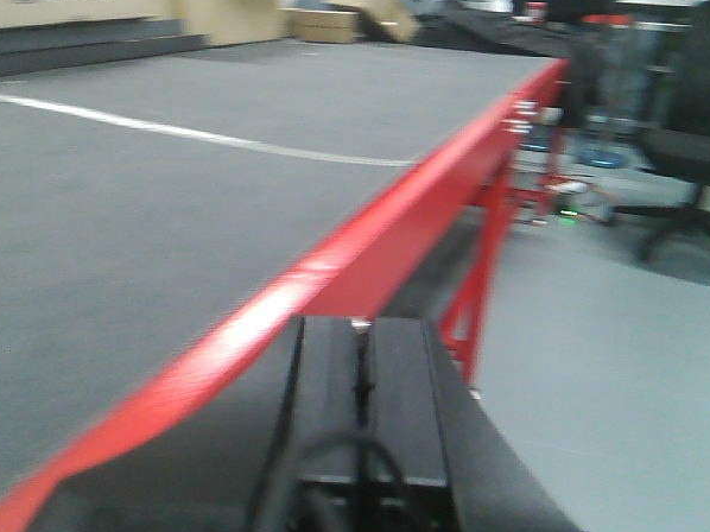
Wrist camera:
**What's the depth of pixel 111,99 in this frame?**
Roughly 1052 millimetres.

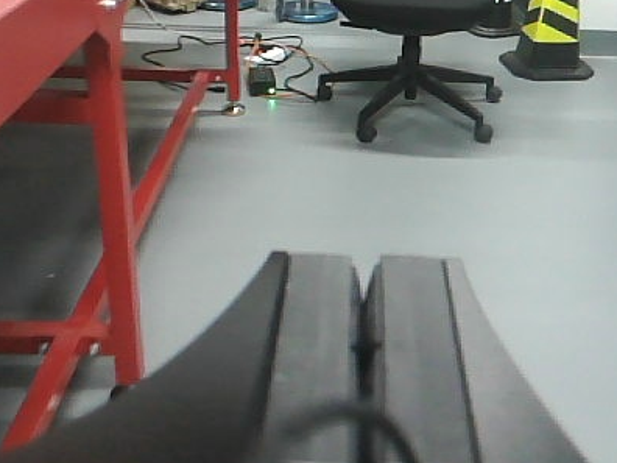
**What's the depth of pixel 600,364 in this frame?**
Roughly 1483 millimetres.

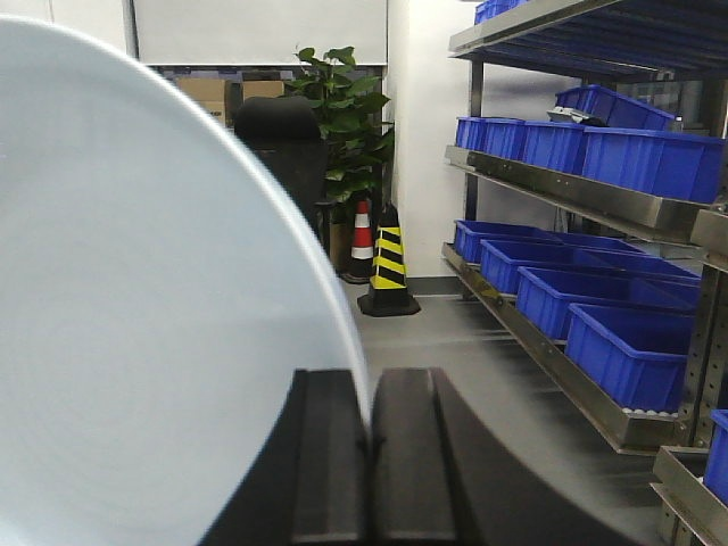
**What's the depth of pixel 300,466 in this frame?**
Roughly 80 millimetres.

